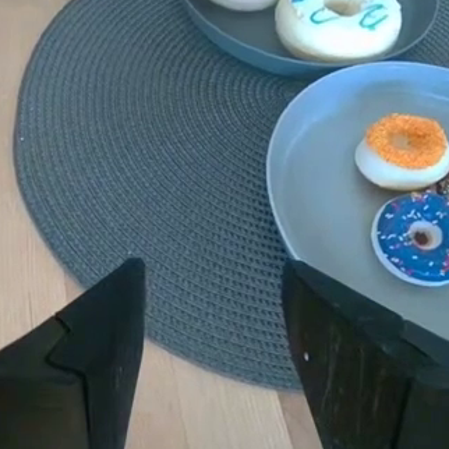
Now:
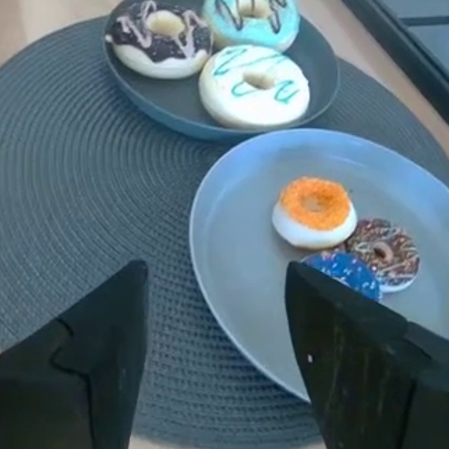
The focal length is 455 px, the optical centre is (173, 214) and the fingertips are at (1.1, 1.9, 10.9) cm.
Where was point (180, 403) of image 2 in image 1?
[252, 341]
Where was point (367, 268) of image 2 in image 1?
out of view
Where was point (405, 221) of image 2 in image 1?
out of view
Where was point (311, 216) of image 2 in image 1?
[401, 155]
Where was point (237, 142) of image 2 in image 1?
[318, 77]
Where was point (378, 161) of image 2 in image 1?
out of view
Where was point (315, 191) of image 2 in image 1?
[406, 129]
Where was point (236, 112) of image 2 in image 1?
[315, 42]
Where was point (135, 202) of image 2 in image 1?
[208, 139]
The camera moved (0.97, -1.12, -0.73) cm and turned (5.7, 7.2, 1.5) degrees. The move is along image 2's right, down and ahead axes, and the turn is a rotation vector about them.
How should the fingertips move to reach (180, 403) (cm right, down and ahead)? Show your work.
Match in image 1: (252, 341)
Lens distortion: small
Corrected for the turn = (252, 341) rotated by (-5.7, -7.2, -1.5) degrees = (200, 388)
Parallax in x = 200 - 180 = 20 px
Pixels from centre = 200 - 173 = 27 px
Depth = (focal length × move right - pixels from centre × move ahead) / parallax = (455 × 0.97 - 27 × (-0.73)) / 20 = (441.35 - (-19.71)) / 20 = 461.06 / 20 = 23.1 cm
Right of the camera = (x - centre x) × depth / focal length = (180 - 173) × 23.1 / 455 = 0.4 cm
Down from the camera = (y - centre y) × depth / focal length = (403 - 214) × 23.1 / 455 = 9.6 cm
From the fingertips = (right, down, depth) - fingertips = (0.4, 9.6, 23.1) - (1.1, 1.9, 10.9) = (-0.7, 7.7, 12.2) cm
Between the fingers? no
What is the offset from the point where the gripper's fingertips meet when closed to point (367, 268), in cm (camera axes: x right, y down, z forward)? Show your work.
Match in image 1: out of view, so can't triangulate
Depth ≈ 25.0 cm
Right of the camera = (x - centre x) × depth / focal length = (367 - 173) × 25.0 / 455 = 10.7 cm
Down from the camera = (y - centre y) × depth / focal length = (268 - 214) × 25.0 / 455 = 3.0 cm
From the fingertips = (right, down, depth) - fingertips = (10.7, 3.0, 25.0) - (1.1, 1.9, 10.9) = (9.6, 1.1, 14.1) cm
Between the fingers? no
